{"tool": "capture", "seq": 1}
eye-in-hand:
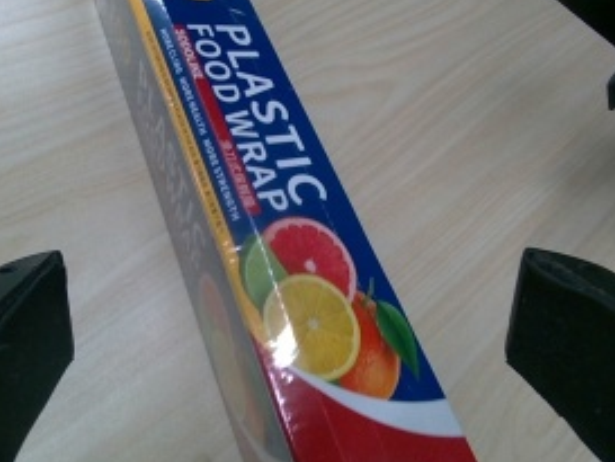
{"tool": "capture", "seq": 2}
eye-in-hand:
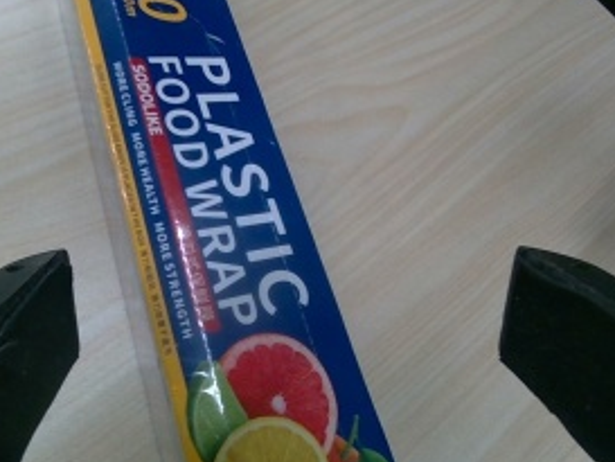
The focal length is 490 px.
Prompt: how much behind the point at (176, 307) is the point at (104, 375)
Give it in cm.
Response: 3.7 centimeters

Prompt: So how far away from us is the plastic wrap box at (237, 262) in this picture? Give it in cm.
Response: 12.6 centimeters

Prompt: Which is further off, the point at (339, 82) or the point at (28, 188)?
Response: The point at (339, 82)

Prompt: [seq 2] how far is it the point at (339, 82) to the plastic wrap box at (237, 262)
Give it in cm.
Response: 14.1 centimeters

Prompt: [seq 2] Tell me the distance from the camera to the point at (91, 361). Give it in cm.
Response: 15.4 centimeters

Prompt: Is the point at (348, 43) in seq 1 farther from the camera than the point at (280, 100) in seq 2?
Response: Yes

